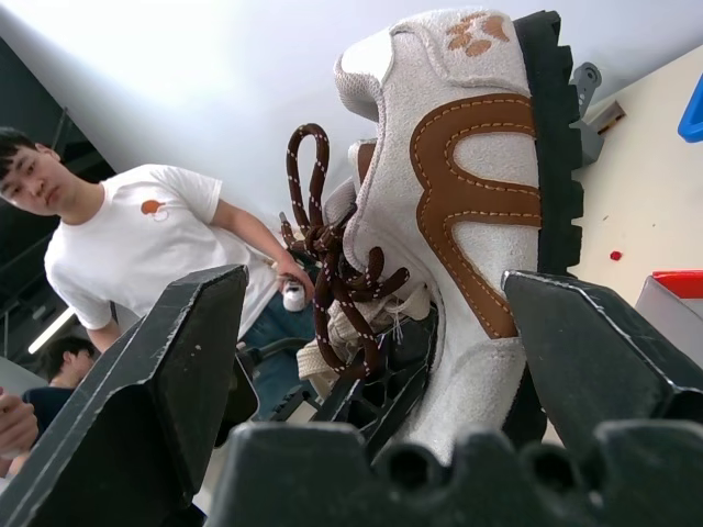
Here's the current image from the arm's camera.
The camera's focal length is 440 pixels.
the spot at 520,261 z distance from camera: 11.2 centimeters
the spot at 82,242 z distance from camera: 99.1 centimeters
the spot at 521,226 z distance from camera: 11.2 centimeters
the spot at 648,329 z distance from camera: 6.8 centimeters
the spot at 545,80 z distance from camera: 11.9 centimeters
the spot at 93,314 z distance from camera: 104.6 centimeters
